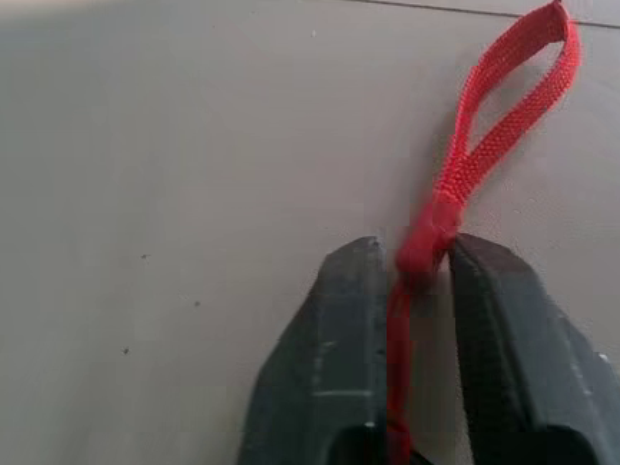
<question>Give me the range from the camera to the spot at pixel (x=317, y=185). Give it in centimeters. A rough figure will do. Write numbers in words.</question>
<answer>twelve centimetres</answer>
<question>In terms of depth, which comes first from the camera: the spot at pixel (x=152, y=0) or the spot at pixel (x=100, y=328)?</question>
<answer>the spot at pixel (x=100, y=328)</answer>
<question>At what distance from the camera does the spot at pixel (x=163, y=377) appear in centimeters? A rough figure will do. Write numbers in words.</question>
<answer>eleven centimetres</answer>
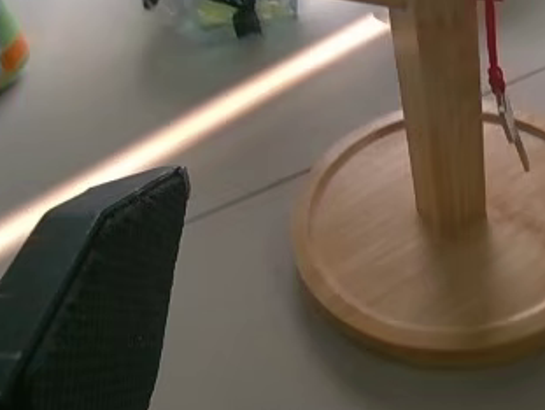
<question>Give me the range from the camera to the spot at pixel (x=37, y=318). Give it in centimeters. A rough figure will do. Write numbers in words.</question>
<answer>seven centimetres</answer>
<question>In terms of depth, which comes first from the camera: the spot at pixel (x=23, y=139) or the spot at pixel (x=388, y=132)?</question>
<answer>the spot at pixel (x=388, y=132)</answer>
<question>At what distance from the camera does the spot at pixel (x=7, y=277) appear in centimeters? A rough figure will do. Write numbers in words.</question>
<answer>seven centimetres</answer>
